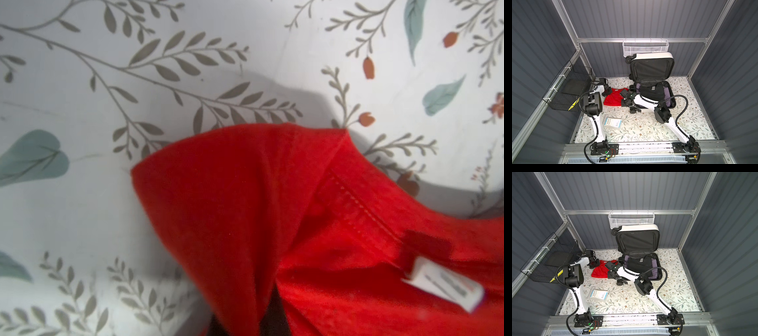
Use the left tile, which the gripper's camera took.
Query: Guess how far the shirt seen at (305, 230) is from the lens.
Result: 103 mm
